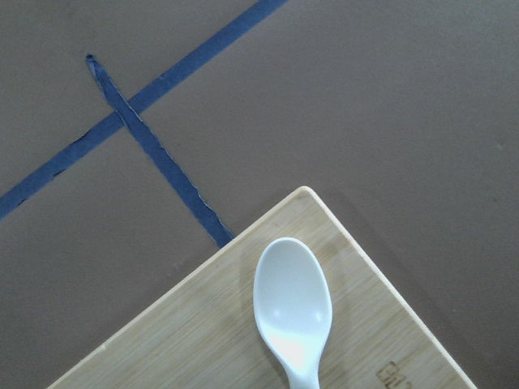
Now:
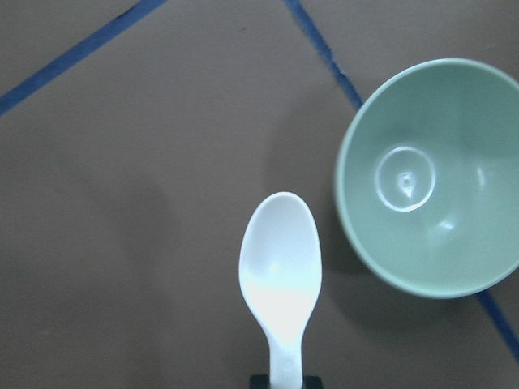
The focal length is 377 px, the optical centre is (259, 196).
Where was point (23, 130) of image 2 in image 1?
out of view
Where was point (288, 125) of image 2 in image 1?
out of view
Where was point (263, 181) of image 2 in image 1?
out of view
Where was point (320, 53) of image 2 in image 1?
out of view
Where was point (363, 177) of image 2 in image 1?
out of view
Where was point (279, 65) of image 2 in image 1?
out of view
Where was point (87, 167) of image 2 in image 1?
out of view
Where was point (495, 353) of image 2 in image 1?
out of view
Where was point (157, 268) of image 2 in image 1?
out of view
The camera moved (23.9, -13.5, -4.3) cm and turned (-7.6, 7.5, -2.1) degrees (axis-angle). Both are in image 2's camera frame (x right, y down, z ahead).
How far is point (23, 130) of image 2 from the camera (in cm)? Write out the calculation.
In image 1: out of view, so can't triangulate
Depth ≈ 24.4 cm
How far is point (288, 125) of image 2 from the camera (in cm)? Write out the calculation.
In image 1: out of view, so can't triangulate
Depth ≈ 26.2 cm
